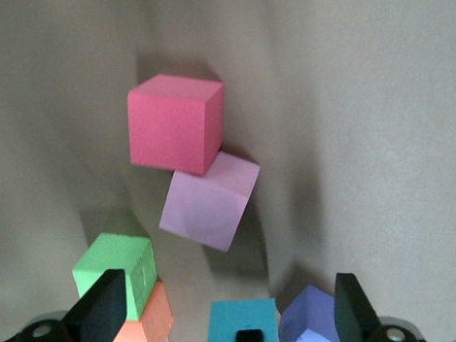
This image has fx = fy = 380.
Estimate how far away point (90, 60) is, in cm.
33.8
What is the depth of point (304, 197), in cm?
35.9
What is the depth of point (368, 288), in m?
0.390
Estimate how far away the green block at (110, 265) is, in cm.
39.5
